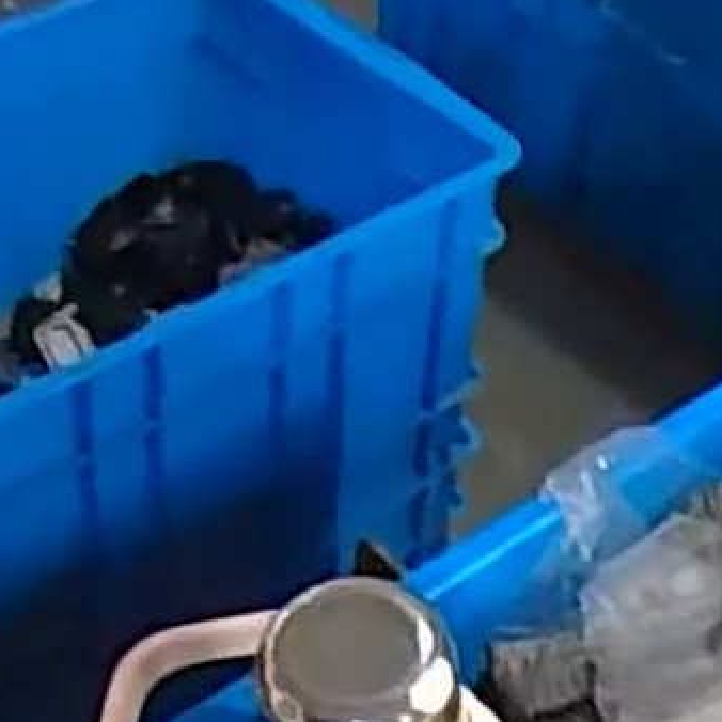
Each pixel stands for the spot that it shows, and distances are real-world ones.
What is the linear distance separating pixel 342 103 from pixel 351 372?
10.01 inches

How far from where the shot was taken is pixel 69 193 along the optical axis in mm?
1437

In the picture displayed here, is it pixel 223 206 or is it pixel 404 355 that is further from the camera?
pixel 223 206

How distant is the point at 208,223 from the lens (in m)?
1.46

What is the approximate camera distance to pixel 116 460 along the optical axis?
110.1cm

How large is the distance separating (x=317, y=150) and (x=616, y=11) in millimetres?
672

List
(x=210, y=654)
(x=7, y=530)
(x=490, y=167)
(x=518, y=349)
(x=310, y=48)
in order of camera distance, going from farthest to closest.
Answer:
(x=518, y=349) > (x=310, y=48) > (x=490, y=167) > (x=7, y=530) > (x=210, y=654)

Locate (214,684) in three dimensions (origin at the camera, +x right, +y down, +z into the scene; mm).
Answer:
(-55, 122, 634)

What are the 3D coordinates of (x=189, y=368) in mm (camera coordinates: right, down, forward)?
(-109, 5, 1077)

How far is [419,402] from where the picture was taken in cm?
128.7

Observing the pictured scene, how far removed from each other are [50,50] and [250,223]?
22.4 cm

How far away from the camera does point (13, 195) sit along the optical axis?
1.42 metres

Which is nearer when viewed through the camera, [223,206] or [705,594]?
[705,594]

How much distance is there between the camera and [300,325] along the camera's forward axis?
1111mm

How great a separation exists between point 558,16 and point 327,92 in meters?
0.73

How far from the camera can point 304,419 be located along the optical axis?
1.18 metres

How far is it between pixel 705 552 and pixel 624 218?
127.8 centimetres

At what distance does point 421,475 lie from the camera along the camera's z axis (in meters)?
1.35

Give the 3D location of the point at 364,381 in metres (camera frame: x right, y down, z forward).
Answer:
(0.002, 0.015, 1.204)

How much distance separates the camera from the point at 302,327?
111.4 centimetres

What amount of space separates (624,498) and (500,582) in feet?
0.21

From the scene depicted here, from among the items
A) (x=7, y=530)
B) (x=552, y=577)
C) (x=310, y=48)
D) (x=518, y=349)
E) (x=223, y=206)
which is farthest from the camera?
(x=518, y=349)

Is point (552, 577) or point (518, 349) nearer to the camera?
point (552, 577)
